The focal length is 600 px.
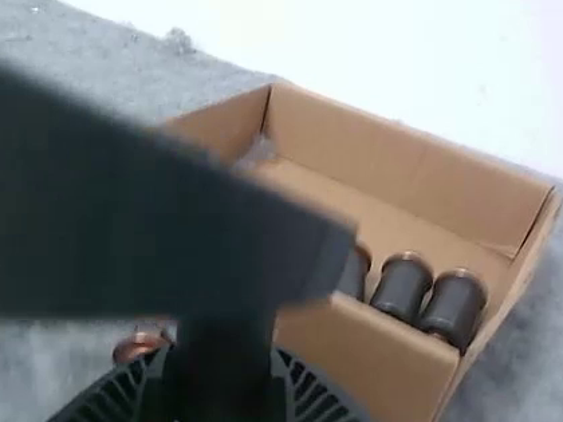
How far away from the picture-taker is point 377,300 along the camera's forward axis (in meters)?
0.22

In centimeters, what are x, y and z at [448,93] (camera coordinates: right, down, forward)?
(11.4, -8.1, 42.6)

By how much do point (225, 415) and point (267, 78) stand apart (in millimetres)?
406

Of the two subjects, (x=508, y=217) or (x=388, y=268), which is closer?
(x=388, y=268)

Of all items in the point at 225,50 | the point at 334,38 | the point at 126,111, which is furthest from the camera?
the point at 225,50

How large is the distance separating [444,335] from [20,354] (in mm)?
139

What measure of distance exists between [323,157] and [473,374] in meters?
0.15

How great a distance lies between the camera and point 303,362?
114mm

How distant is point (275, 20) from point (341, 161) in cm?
20.2

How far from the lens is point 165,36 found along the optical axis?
1.751 feet

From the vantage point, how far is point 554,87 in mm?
391

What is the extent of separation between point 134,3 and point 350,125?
12.58 inches

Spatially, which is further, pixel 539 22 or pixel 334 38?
pixel 334 38

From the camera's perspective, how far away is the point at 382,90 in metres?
0.45

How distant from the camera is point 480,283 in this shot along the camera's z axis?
235 millimetres

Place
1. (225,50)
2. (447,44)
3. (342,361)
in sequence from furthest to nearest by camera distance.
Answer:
1. (225,50)
2. (447,44)
3. (342,361)

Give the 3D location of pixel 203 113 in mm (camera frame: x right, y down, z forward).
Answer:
(-37, -46, 282)

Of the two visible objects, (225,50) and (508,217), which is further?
(225,50)

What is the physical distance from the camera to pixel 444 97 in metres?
0.43

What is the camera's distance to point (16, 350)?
0.18 metres

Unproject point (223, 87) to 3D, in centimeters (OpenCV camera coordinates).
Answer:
(-4.3, -9.1, 44.8)

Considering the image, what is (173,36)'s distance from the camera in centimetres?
51.5

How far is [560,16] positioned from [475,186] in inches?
6.23
